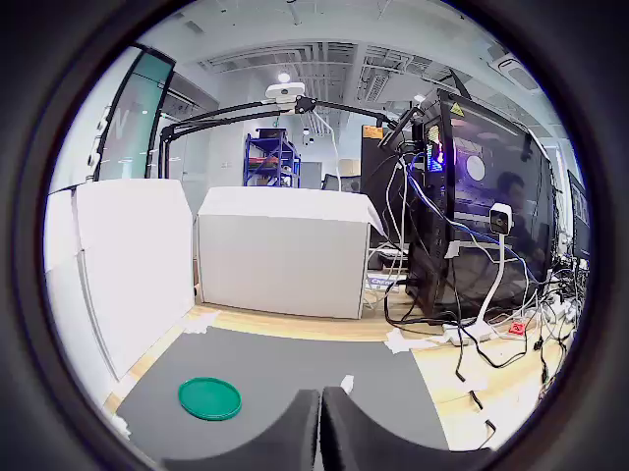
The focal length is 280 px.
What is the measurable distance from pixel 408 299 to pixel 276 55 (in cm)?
436.7

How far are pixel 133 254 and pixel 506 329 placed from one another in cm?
71.8

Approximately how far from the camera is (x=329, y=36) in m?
2.21

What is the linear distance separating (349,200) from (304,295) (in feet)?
0.68

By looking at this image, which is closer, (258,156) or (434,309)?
(434,309)

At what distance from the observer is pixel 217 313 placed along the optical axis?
0.52 meters

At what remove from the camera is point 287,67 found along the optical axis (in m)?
3.91

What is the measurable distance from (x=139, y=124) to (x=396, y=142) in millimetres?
3044

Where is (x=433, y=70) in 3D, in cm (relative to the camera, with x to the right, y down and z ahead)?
(188.5, -281.6, 302.7)

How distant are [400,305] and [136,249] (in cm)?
56.4

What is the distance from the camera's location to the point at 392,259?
89.8 centimetres

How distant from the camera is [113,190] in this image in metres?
0.24

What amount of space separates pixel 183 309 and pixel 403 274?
25.39 inches

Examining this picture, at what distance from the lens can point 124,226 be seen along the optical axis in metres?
0.28

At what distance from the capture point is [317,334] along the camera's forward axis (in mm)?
476

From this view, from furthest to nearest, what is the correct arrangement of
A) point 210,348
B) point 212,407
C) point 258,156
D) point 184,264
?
point 258,156
point 184,264
point 210,348
point 212,407

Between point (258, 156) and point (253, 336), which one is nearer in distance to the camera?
point (253, 336)

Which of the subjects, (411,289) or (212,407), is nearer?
(212,407)

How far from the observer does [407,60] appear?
2.93m

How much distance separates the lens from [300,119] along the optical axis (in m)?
5.38

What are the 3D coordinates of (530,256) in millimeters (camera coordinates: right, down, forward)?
(538, 34, 461)

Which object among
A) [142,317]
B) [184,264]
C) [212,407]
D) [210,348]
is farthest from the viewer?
[184,264]

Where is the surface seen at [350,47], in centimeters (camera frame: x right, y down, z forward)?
(48.4, -289.5, 291.6)
